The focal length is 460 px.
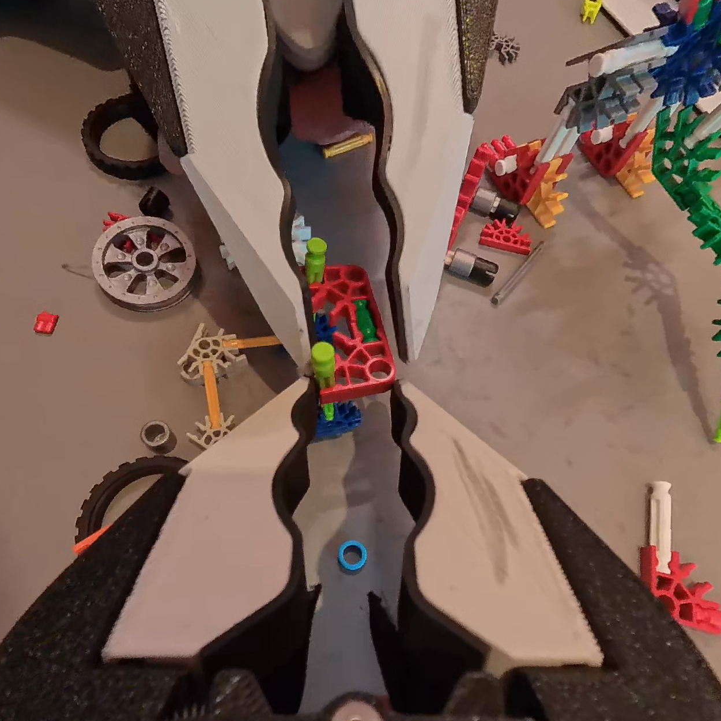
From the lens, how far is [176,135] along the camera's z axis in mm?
124

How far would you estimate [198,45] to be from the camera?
12.3 centimetres

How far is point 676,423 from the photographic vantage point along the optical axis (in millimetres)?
183

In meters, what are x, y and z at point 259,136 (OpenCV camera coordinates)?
(-0.025, -0.053, 0.125)

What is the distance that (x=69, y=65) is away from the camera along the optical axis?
24.9 cm

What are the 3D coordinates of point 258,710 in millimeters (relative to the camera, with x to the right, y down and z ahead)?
(-12, 43, 50)

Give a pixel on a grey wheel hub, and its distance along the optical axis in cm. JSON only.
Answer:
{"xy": [145, 264], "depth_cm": 19.5}

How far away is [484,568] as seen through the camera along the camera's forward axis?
0.232 ft

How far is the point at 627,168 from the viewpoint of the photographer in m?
0.241

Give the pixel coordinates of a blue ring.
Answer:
(351, 555)

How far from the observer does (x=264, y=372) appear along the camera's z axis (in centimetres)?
17.9

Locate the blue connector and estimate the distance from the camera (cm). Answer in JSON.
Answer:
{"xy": [337, 419], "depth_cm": 16.0}

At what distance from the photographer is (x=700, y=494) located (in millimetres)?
169
